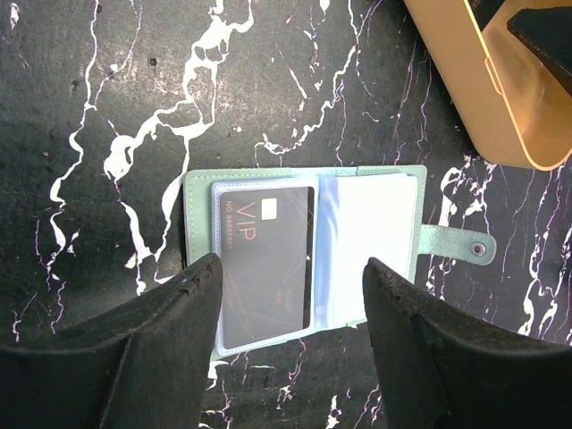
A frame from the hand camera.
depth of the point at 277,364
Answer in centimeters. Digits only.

23.8

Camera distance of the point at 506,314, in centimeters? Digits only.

34.4

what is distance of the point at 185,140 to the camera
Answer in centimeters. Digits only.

18.6

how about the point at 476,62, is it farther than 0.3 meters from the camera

No.

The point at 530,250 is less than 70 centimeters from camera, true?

Yes.

